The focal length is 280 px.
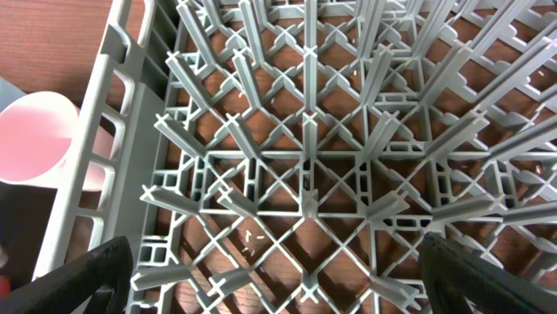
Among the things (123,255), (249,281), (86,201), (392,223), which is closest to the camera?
(123,255)

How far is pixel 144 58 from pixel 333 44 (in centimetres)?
19.1

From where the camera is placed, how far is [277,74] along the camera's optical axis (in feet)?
0.950

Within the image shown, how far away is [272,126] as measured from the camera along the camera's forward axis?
0.909 ft

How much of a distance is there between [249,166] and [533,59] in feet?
0.746

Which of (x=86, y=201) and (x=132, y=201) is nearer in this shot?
(x=132, y=201)

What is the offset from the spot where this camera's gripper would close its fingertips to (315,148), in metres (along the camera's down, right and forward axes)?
(-0.040, 0.032, 0.135)

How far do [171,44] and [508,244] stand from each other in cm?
37.2

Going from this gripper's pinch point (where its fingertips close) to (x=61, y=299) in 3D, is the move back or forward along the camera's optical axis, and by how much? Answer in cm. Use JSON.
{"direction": "back", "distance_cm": 3.2}

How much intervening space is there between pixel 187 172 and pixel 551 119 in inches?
10.99

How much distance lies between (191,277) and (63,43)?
34.4 centimetres

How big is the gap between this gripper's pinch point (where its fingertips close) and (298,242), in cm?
15.4

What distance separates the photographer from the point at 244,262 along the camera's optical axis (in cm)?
24.4

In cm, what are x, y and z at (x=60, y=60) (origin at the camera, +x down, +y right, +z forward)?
(-11.9, -27.1, 35.2)

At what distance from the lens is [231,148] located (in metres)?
0.274

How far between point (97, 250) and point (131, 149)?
0.179 metres

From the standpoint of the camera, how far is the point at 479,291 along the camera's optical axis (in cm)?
6.6

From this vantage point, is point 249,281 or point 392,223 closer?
point 249,281

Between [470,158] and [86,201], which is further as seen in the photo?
[86,201]

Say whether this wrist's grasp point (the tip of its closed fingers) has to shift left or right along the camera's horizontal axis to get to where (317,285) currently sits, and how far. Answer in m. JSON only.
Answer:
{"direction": "right", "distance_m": 0.033}

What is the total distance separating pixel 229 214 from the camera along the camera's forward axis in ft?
0.822

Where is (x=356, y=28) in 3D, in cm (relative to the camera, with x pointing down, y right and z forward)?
(-13.5, 8.6, 30.0)

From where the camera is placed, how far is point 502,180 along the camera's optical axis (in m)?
0.232

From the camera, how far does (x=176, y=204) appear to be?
21.2 centimetres

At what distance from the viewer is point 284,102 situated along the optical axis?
28.8 centimetres

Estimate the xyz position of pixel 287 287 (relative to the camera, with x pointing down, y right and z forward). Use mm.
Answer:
(110, 10, 235)

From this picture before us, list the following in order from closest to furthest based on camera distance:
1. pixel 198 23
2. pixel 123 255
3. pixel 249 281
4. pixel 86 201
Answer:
pixel 123 255, pixel 249 281, pixel 198 23, pixel 86 201
